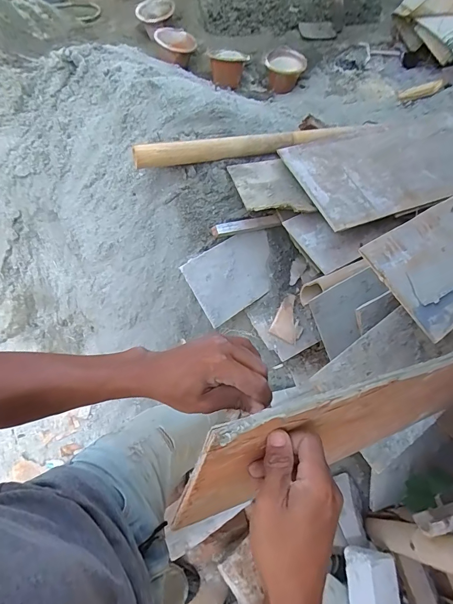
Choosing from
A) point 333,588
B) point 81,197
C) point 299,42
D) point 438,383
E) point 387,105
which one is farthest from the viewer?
point 299,42

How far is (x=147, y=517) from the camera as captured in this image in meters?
0.49

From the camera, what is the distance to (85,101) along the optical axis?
4.190 ft

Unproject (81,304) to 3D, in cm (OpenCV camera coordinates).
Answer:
(-56.8, 1.1, 137.8)

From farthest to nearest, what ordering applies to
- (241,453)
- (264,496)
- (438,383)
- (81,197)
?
(81,197) > (438,383) > (241,453) > (264,496)

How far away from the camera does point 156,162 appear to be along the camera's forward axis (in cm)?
101.4

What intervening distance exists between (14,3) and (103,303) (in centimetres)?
172.2

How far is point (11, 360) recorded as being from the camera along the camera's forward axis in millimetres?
361

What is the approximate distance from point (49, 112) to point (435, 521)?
1.67m

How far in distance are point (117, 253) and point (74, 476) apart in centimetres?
86.9

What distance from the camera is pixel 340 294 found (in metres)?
0.96

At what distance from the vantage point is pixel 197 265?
106.1 cm

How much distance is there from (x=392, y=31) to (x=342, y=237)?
1.67m

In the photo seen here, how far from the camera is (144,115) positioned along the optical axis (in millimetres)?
1086

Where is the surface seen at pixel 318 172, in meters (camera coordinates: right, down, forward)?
(0.273, -0.383, 1.043)

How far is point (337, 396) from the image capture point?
0.35m

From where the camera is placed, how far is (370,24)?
2020 mm

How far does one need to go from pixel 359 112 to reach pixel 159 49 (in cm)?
114.0

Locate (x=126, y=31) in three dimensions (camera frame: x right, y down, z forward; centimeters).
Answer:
(-60.0, -161.9, 210.3)

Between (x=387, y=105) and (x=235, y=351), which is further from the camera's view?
(x=387, y=105)

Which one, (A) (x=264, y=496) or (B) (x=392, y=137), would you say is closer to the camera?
(A) (x=264, y=496)

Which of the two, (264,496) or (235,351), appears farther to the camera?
(235,351)

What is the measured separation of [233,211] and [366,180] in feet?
1.34
